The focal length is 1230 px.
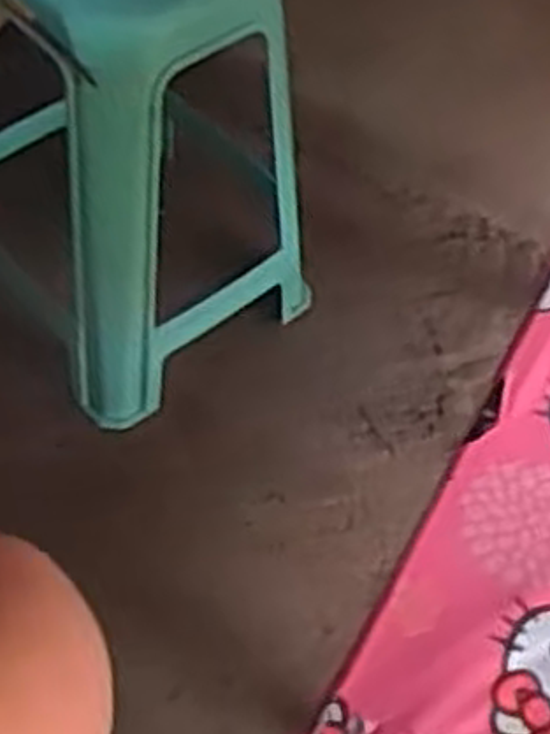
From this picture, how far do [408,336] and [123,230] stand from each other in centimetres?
50.7

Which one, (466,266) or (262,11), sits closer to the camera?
(262,11)

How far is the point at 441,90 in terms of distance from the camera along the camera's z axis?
69.92 inches

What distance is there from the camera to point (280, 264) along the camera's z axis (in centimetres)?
165.5

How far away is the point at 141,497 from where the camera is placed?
5.243ft

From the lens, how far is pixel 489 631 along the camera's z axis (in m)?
0.58

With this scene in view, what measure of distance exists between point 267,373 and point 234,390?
0.06 meters

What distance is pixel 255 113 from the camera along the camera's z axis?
2044 millimetres

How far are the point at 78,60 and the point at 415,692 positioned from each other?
0.87m

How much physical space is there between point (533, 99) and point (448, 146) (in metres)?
0.15

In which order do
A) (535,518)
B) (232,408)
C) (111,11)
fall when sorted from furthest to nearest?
(232,408) > (111,11) > (535,518)

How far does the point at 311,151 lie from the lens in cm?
190.6

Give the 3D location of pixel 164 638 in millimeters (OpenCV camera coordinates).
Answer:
(-130, 313, 1472)

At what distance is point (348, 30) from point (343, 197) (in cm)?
25.8

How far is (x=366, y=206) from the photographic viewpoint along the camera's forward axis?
1.88 metres

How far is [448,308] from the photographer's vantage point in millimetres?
1789

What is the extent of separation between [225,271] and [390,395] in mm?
289

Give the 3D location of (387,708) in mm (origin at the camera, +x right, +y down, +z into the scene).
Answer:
(48, 147, 555)

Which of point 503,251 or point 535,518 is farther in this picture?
point 503,251

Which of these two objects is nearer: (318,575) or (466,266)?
(318,575)

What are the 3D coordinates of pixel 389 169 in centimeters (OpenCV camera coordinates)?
(17.4, -30.3, 186.9)

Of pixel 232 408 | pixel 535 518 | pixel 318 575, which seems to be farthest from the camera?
pixel 232 408

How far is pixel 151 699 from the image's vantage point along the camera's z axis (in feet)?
4.66
